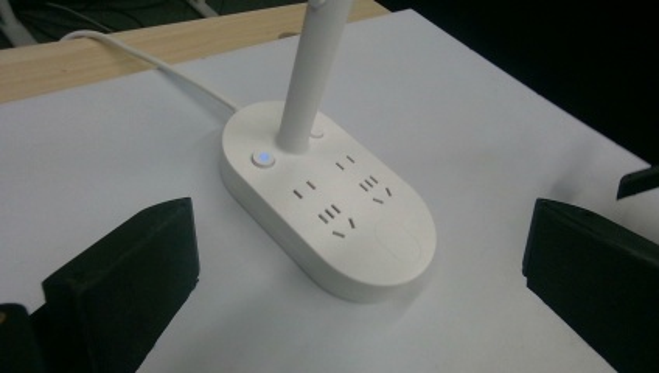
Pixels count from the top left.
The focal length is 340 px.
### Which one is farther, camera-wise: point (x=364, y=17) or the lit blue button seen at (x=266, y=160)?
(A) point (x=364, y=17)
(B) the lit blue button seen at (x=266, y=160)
A

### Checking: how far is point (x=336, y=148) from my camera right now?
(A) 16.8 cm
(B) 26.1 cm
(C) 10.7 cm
B

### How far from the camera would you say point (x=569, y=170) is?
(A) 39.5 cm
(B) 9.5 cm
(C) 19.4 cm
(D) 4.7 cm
A

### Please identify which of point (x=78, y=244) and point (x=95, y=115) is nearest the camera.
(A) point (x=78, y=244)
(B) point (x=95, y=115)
A

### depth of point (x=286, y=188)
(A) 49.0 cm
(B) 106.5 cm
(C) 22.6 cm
C

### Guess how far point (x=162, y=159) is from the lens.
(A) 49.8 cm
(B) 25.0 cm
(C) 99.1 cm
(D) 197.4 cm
B

